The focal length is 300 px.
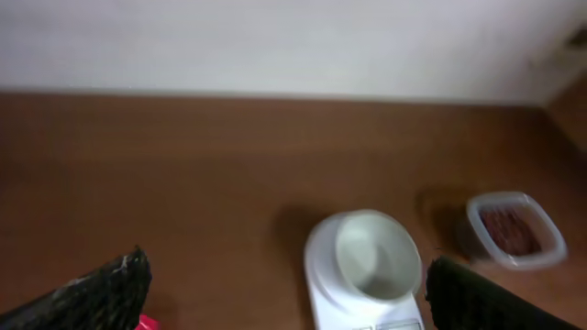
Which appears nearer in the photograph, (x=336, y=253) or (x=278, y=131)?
(x=336, y=253)

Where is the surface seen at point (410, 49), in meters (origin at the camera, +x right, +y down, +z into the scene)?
(0.240, -0.241, 0.611)

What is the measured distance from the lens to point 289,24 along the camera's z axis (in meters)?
0.508

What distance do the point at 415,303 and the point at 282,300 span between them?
0.638 ft

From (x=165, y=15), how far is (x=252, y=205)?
0.323 m

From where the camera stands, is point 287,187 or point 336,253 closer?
point 336,253

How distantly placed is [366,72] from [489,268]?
0.442 m

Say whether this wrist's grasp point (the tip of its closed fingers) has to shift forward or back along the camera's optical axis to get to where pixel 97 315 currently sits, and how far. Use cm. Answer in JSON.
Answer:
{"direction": "back", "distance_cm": 2.4}

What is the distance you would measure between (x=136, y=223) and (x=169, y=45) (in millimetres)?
291

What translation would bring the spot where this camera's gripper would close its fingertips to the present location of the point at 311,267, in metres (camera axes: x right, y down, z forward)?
(0.025, 0.109, 0.324)

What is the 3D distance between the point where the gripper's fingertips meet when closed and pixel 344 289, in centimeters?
31.6

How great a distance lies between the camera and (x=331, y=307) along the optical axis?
1.298 ft

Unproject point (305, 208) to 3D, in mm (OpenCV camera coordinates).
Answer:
(19, 72, 498)

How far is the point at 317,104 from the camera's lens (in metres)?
0.656

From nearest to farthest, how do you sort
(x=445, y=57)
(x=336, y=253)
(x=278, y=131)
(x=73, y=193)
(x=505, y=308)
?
1. (x=505, y=308)
2. (x=336, y=253)
3. (x=73, y=193)
4. (x=278, y=131)
5. (x=445, y=57)

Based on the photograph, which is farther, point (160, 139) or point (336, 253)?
point (160, 139)

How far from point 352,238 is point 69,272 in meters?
0.373

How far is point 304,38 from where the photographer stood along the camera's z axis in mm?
538

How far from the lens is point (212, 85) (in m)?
0.577

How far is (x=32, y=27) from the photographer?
0.425 meters

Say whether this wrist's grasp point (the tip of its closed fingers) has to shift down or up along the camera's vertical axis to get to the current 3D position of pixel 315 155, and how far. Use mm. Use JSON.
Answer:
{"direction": "up", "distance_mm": 53}

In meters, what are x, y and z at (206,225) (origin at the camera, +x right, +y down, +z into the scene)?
(-0.130, 0.088, 0.442)

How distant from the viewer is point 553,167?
741mm

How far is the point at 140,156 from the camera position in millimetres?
479

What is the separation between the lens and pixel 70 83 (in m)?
0.508

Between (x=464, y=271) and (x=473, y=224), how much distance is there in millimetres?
471

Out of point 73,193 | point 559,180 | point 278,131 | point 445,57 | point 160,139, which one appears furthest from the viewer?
point 559,180
